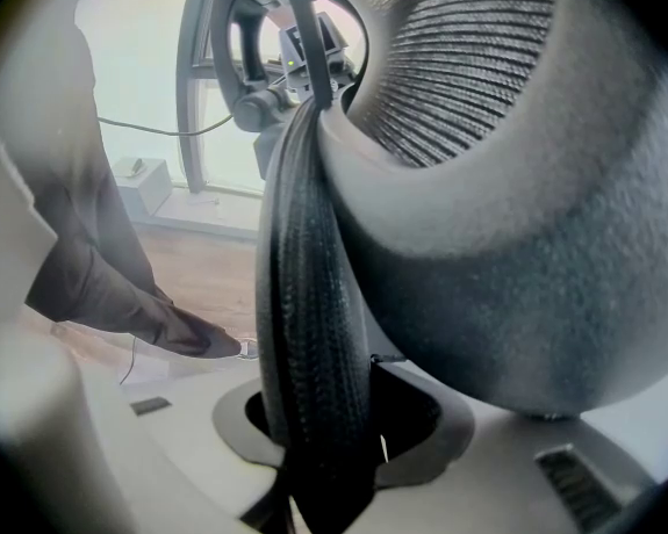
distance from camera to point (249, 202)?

approx. 116.9 cm

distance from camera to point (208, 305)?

approx. 85.0 cm

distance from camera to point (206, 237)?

approx. 99.5 cm

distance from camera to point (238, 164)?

approx. 104.7 cm

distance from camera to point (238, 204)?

approx. 112.5 cm

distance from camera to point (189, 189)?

approx. 100.9 cm

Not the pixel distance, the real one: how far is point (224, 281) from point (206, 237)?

approx. 33.4 cm

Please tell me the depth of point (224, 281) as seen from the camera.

approx. 94.4 cm

